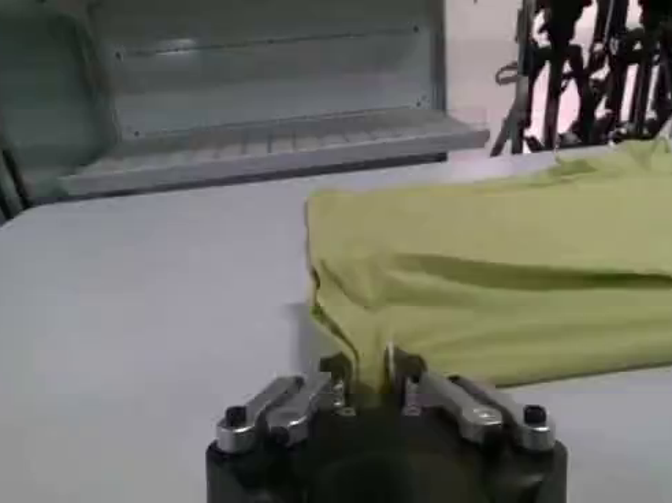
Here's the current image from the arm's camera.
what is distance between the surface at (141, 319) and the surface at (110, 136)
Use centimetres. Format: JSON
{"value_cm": 107.6}
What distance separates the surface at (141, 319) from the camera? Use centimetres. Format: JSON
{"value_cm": 26.5}
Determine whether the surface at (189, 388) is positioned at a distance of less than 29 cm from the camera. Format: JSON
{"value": true}
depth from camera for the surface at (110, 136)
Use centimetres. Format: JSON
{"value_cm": 117.3}
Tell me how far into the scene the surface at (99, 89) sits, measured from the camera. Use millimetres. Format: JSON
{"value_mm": 1161}
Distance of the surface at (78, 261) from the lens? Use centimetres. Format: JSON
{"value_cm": 34.4}
